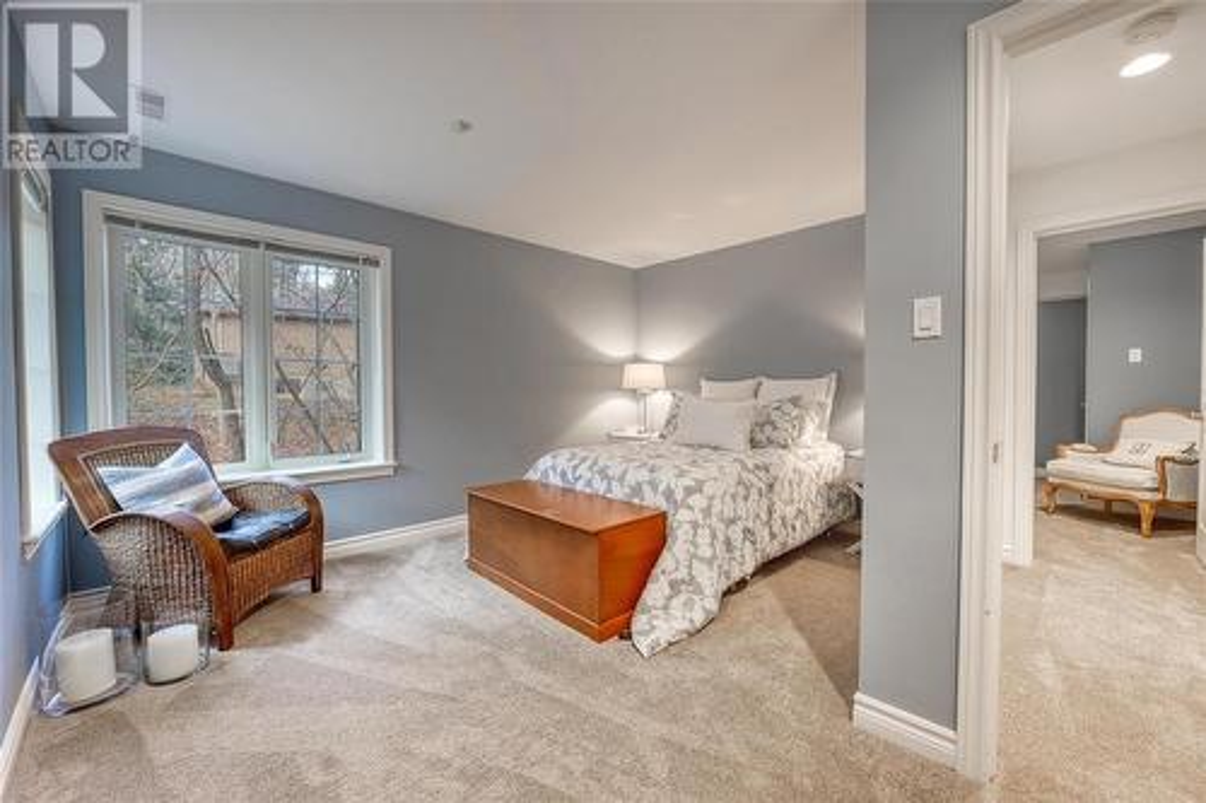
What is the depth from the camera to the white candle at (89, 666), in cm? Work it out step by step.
Edges: (84, 630), (83, 704)
Physical size across the view ≈ 25.0 cm
Size in pixels = sqrt((84 - 83)^2 + (704 - 630)^2) = 74 px
Focal length ≈ 510 px
Distance from the camera = focal length * physical size / size in pixels = 510 * 25.0 / 74 = 172.3 cm
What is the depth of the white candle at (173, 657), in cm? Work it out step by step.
Edges: (173, 625), (173, 682)
Physical size across the view ≈ 21.0 cm
Size in pixels = 682 - 625 = 57 px
Distance from the camera = focal length * physical size / size in pixels = 510 * 21.0 / 57 = 187.9 cm
